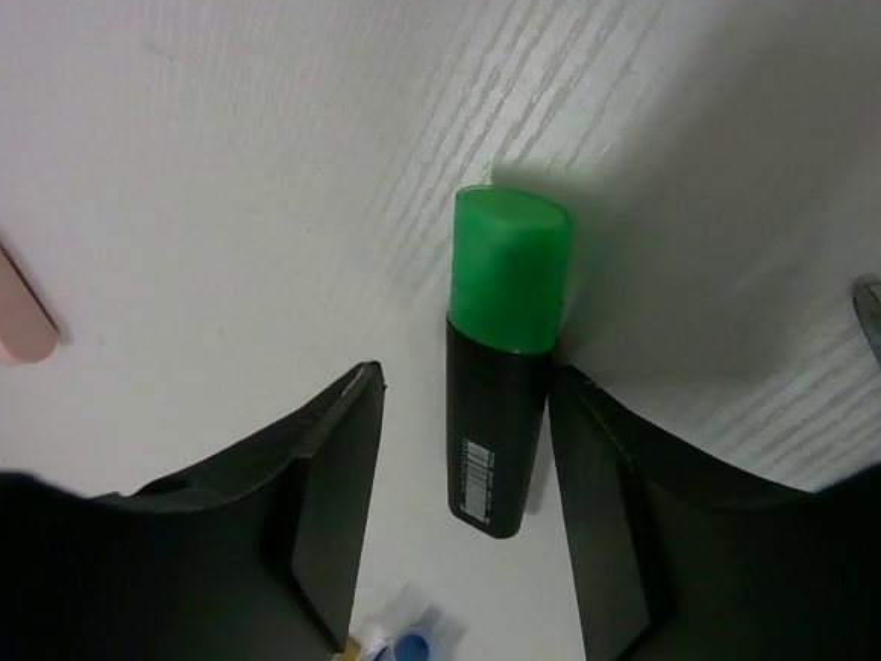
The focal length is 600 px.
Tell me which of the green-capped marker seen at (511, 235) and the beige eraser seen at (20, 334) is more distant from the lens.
the beige eraser
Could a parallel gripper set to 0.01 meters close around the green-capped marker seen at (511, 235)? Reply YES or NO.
NO
